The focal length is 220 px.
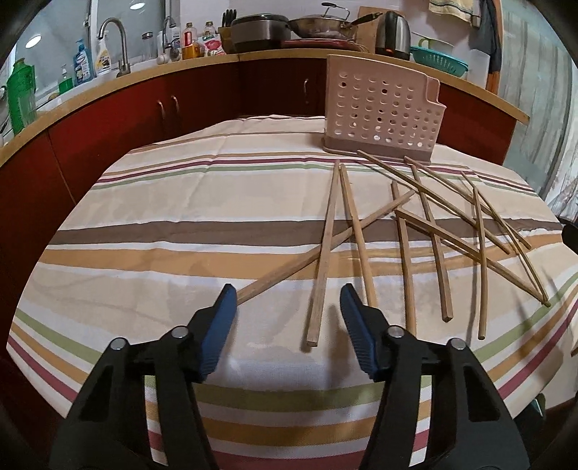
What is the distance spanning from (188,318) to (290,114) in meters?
0.87

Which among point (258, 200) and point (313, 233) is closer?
point (313, 233)

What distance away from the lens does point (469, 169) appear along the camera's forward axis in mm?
302

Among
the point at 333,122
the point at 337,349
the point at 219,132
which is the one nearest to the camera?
the point at 337,349

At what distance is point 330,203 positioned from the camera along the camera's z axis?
212 millimetres

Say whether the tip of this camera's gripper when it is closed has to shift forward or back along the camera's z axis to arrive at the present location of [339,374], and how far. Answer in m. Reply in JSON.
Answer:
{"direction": "back", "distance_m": 0.025}

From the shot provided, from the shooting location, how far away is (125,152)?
50.5 cm

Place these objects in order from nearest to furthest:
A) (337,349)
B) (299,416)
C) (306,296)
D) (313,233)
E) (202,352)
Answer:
1. (202,352)
2. (299,416)
3. (337,349)
4. (306,296)
5. (313,233)

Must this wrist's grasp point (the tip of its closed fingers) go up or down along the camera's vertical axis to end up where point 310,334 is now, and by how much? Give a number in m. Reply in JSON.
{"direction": "down", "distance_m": 0.025}

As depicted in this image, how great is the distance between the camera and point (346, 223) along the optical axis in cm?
19.5

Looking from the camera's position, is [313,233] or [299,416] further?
[313,233]

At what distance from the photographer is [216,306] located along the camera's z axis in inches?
3.73

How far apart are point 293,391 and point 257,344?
0.04 metres

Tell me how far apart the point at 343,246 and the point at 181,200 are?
17.5 centimetres

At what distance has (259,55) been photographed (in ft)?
2.22

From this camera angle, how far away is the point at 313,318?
5.16 inches

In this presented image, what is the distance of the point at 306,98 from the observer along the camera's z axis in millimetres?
733

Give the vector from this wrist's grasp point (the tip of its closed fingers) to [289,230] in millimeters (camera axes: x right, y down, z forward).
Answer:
(1, -37, 59)

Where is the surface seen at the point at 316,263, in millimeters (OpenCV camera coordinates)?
(21, 22, 165)

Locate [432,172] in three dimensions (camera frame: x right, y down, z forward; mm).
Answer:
(212, -89, 269)

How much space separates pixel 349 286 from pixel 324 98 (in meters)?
0.79

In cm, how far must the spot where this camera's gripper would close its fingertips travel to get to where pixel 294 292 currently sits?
1.8

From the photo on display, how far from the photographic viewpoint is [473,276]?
0.483 feet

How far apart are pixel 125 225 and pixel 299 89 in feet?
2.56

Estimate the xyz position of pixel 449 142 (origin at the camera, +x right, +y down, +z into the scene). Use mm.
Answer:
(538, -301, 553)

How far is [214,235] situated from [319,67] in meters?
0.76

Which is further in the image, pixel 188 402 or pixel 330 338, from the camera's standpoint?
pixel 330 338
